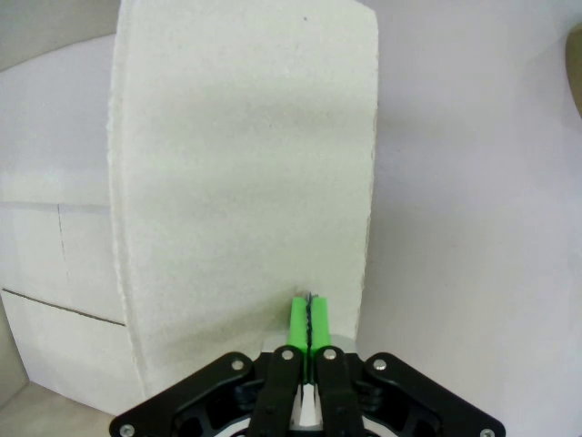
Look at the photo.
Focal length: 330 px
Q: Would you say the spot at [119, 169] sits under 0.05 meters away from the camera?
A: Nope.
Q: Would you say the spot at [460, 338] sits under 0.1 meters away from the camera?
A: Nope.
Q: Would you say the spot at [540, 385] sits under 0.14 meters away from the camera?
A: Nope.
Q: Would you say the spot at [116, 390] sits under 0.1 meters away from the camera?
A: Nope.
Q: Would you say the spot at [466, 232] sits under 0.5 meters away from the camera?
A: Yep.
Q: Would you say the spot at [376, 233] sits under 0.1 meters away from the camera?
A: Nope.
